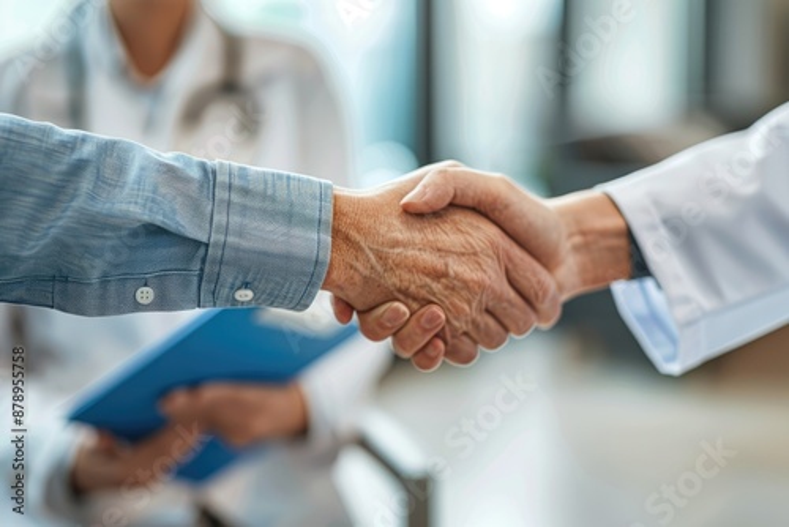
Question: What distance separates point (343, 281) from the camera?
Answer: 132 centimeters

Question: camera to the blue clipboard at (209, 363) distance pls
Answer: 138 centimeters

Question: how far is the blue clipboard at (209, 363) from point (201, 434) in real life
Answer: 9 centimeters

Question: Estimate how far from the lens point (201, 434) is.
Answer: 144 centimeters

Question: What's the camera depth reading for point (483, 302)?
Answer: 146 centimeters

Question: From where this photo was taken, how far away is point (523, 267)?
Answer: 147 centimeters

